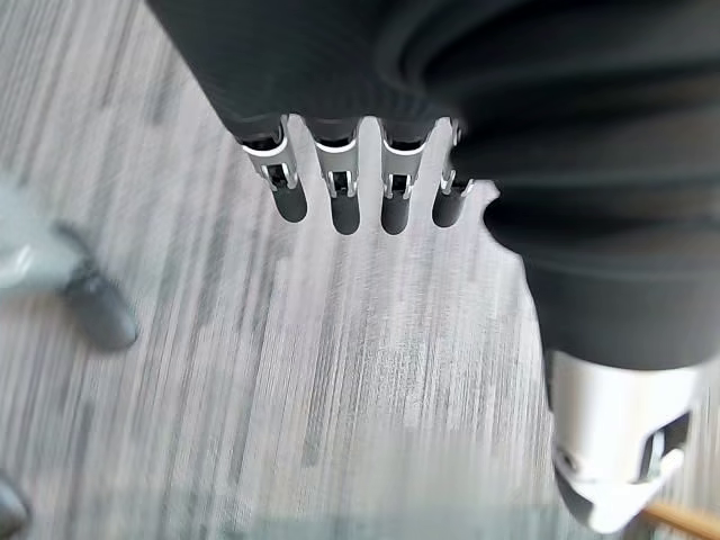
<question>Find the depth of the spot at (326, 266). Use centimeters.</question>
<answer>52.8 centimeters, roughly.</answer>
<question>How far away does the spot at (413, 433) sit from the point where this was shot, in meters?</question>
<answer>Close to 0.557 meters.</answer>
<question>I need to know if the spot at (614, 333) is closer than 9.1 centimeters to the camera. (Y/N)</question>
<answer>Y.</answer>
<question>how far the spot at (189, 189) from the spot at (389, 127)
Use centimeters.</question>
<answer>My estimate is 45.2 centimeters.</answer>
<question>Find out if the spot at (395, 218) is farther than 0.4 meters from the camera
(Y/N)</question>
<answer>N.</answer>
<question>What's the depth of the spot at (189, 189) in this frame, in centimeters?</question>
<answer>48.5 centimeters or so.</answer>
